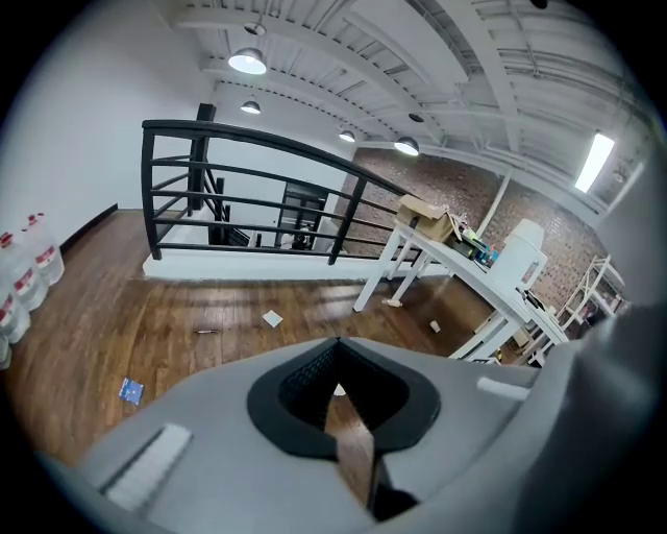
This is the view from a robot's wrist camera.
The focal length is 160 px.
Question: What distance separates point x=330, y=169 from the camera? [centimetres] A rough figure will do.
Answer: 561 centimetres

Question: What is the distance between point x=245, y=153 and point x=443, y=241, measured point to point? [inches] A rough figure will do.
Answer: 217 inches

